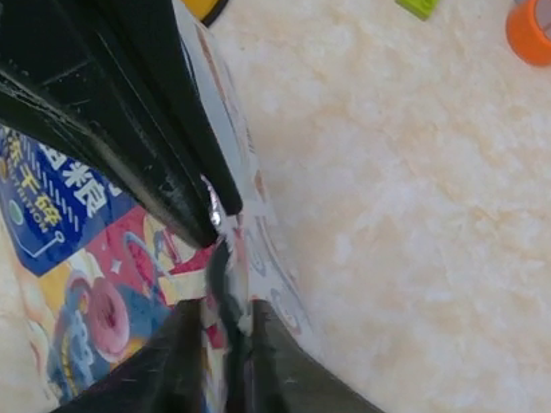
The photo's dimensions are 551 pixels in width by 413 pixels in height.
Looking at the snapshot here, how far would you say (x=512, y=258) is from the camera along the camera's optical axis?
495 mm

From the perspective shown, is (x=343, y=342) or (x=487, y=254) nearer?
(x=343, y=342)

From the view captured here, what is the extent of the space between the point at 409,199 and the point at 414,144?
48 mm

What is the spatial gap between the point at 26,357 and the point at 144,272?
24.3 centimetres

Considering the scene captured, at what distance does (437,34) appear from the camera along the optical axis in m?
0.524

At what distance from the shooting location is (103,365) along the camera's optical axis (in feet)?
0.730

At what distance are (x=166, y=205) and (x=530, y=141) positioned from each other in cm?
48.3

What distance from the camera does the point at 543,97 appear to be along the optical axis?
0.539m

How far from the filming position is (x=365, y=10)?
1.675ft

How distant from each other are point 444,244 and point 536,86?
18.0cm

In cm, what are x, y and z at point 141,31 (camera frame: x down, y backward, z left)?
(-2.7, -9.0, 2.1)

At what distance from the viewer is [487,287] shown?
1.584ft

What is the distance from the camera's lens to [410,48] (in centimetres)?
51.4

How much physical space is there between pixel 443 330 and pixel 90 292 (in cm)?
32.3

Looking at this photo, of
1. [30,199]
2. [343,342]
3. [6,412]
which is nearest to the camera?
[30,199]

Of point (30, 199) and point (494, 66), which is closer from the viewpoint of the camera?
point (30, 199)

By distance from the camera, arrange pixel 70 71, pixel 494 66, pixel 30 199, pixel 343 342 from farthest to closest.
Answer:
1. pixel 494 66
2. pixel 343 342
3. pixel 30 199
4. pixel 70 71

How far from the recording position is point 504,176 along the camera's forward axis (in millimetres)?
510

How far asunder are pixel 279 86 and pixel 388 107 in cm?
9.4

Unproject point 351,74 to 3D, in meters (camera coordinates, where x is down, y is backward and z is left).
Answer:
(-0.109, -0.493, -0.063)

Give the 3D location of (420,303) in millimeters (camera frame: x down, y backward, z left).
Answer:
(77, -464, -114)

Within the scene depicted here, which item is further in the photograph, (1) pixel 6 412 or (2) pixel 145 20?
(1) pixel 6 412

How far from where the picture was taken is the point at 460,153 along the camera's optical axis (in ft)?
1.651
